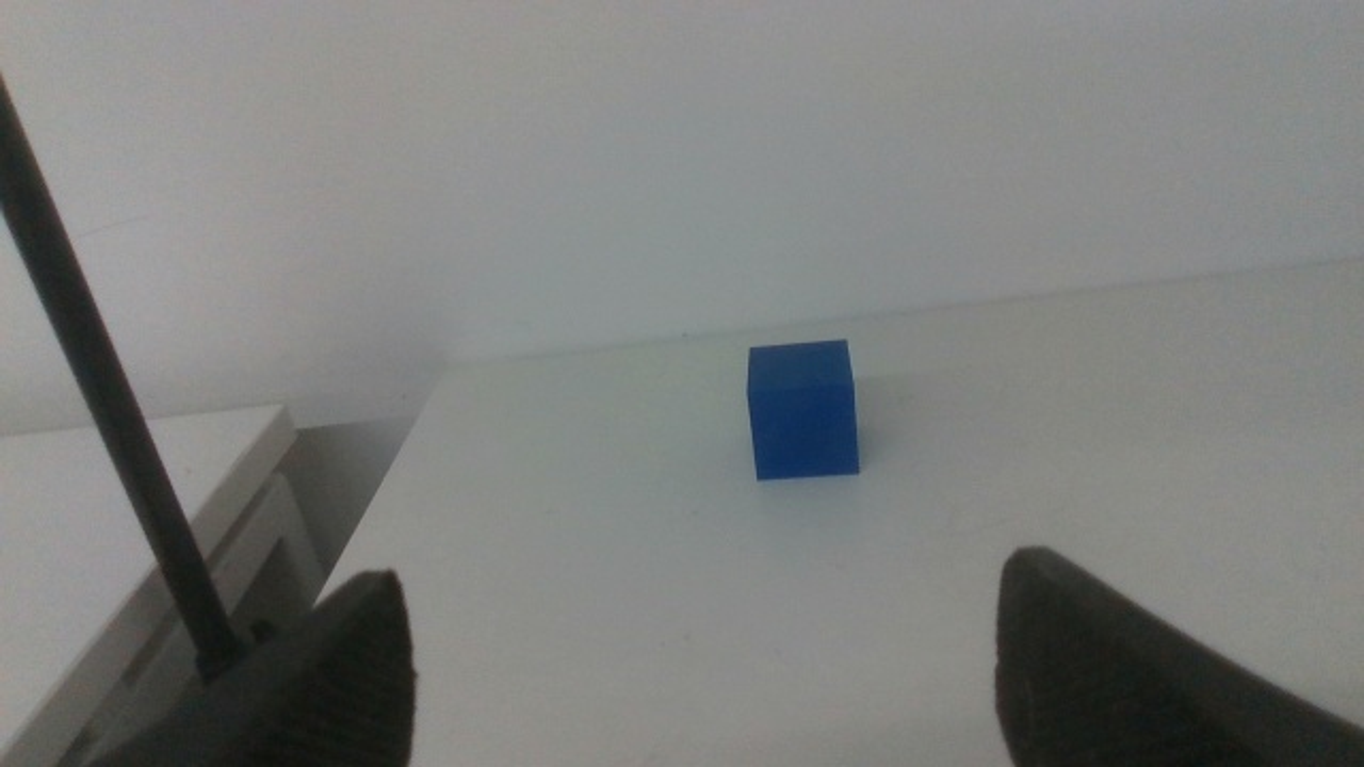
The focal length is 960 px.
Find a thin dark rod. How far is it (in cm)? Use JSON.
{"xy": [107, 365], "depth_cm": 42.1}
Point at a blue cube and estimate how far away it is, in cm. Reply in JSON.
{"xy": [804, 410], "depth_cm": 45.6}
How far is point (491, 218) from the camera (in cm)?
63.1
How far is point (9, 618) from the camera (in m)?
0.483
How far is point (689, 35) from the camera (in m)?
0.575
